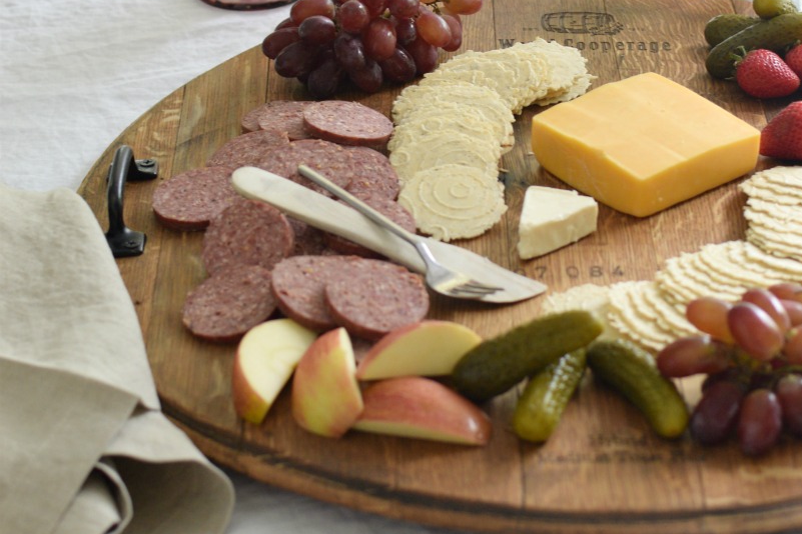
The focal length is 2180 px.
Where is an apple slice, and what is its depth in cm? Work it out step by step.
Location: (423, 411)
Edges: (365, 401), (490, 425)
Apparent size = √((490 − 365)² + (425 − 401)²) = 127 px
True size ≈ 6.0 cm
Distance = focal length × true size ÷ apparent size = 2180 × 6.0 ÷ 127 = 103.0 cm
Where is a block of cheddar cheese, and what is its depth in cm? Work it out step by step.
Location: (643, 143)
Edges: (532, 140), (757, 149)
Apparent size = √((757 − 532)² + (149 − 140)²) = 225 px
True size ≈ 12.6 cm
Distance = focal length × true size ÷ apparent size = 2180 × 12.6 ÷ 225 = 122.1 cm
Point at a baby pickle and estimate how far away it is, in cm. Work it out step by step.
Location: (523, 353)
Edges: (454, 386), (598, 318)
Apparent size = √((598 − 454)² + (386 − 318)²) = 159 px
True size ≈ 7.6 cm
Distance = focal length × true size ÷ apparent size = 2180 × 7.6 ÷ 159 = 104.2 cm
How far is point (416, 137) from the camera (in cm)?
125.9
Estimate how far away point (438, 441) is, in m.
1.032
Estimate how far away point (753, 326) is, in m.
1.013
